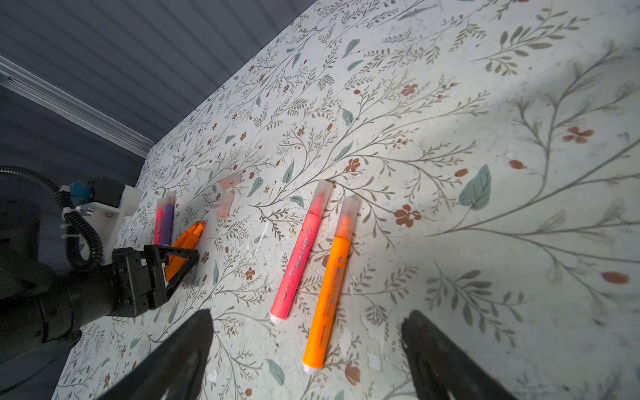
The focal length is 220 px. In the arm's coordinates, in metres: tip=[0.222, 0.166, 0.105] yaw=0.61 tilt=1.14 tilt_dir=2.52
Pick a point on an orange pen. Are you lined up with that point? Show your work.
Orange pen: at (334, 274)
Where the gripper would land if it went straight down: (383, 331)
Offset right in the picture ≈ -0.029 m
Offset up in the picture ≈ 0.039 m
Picture right, in the arm's axes = (cos(yaw), sin(yaw)) = (cos(0.61), sin(0.61)) = (0.820, 0.573)
Picture up, in the arm's axes = (-sin(yaw), cos(yaw)) = (-0.573, 0.820)
Move = offset right · picture right + offset up · picture up = -0.029 · (0.820, 0.573) + 0.039 · (-0.573, 0.820) = (-0.046, 0.015) m
New position = tip + move = (0.222, 0.166) + (-0.046, 0.015) = (0.176, 0.181) m
Distance to move = √((-0.046)² + 0.015²) = 0.048 m
Lined up (within 0.02 m)? 0.048 ≥ 0.02, so no
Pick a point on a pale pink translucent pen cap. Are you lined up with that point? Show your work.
Pale pink translucent pen cap: at (232, 179)
Where the gripper would land if it went straight down: (383, 331)
Offset right in the picture ≈ -0.197 m
Offset up in the picture ≈ 0.200 m
Picture right, in the arm's axes = (cos(yaw), sin(yaw)) = (cos(0.61), sin(0.61)) = (0.820, 0.573)
Picture up, in the arm's axes = (-sin(yaw), cos(yaw)) = (-0.573, 0.820)
Move = offset right · picture right + offset up · picture up = -0.197 · (0.820, 0.573) + 0.200 · (-0.573, 0.820) = (-0.276, 0.051) m
New position = tip + move = (0.222, 0.166) + (-0.276, 0.051) = (-0.054, 0.217) m
Distance to move = √((-0.276)² + 0.051²) = 0.281 m
Lined up (within 0.02 m)? 0.281 ≥ 0.02, so no
